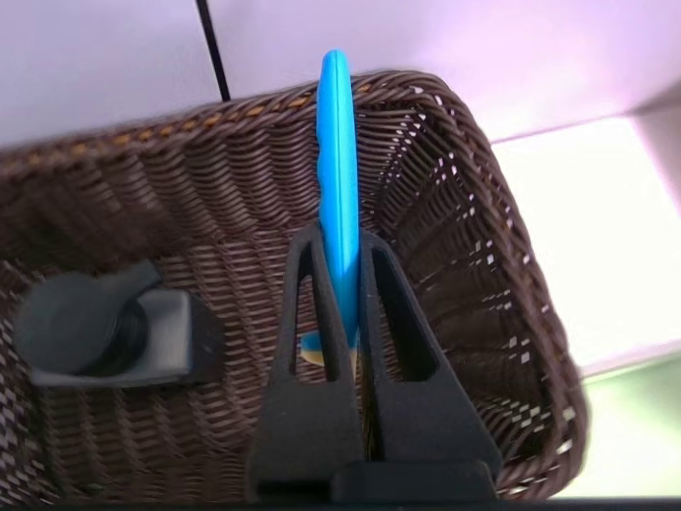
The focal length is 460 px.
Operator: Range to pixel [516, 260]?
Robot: Around 203 millimetres.
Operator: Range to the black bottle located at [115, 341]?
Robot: Around 137 millimetres.
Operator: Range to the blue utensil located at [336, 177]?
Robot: Around 115 millimetres.
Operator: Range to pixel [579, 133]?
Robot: Around 352 millimetres.
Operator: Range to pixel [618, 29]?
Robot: Around 253 millimetres.
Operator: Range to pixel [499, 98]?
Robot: Around 287 millimetres.
